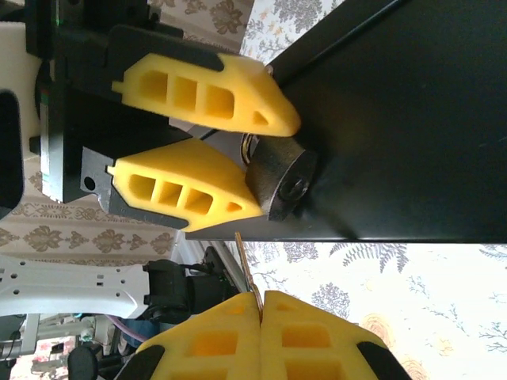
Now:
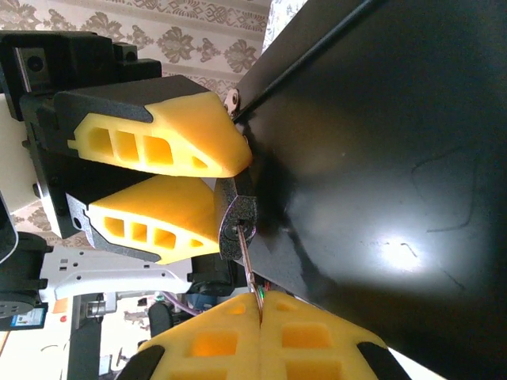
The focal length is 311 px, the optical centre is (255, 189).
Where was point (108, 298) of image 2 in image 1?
[26, 335]
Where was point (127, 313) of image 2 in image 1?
[36, 363]
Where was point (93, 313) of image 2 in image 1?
[4, 355]
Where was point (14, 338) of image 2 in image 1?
out of view
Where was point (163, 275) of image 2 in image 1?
[117, 295]
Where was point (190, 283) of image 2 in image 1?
[146, 306]
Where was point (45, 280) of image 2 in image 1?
out of view
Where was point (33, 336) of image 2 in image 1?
out of view
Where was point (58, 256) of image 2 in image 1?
out of view
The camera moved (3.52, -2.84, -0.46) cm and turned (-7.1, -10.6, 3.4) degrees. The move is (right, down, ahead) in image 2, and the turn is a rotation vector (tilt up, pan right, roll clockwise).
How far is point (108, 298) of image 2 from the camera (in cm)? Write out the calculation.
In image 1: (26, 335)
Lens distortion: small
Corrected for the turn = (26, 335) rotated by (7.1, 10.6, -3.4) degrees = (119, 288)
Disparity in x = 119 - 108 = 11 px
Pixels from centre = 119 - 255 = -136 px
Depth = (focal length · move right - pixels from centre · move ahead) / disparity = (311 · 3.52 - (-136) · (-0.46)) / 11 = (1094.72 - 62.56) / 11 = 1032.16 / 11 = 93.8 cm
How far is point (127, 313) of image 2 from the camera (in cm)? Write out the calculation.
In image 1: (36, 363)
Lens distortion: small
Corrected for the turn = (36, 363) rotated by (7.1, 10.6, -3.4) degrees = (130, 311)
Disparity in x = 130 - 127 = 3 px, too small to triangulate
Depth by eye ≈ 359.5 cm
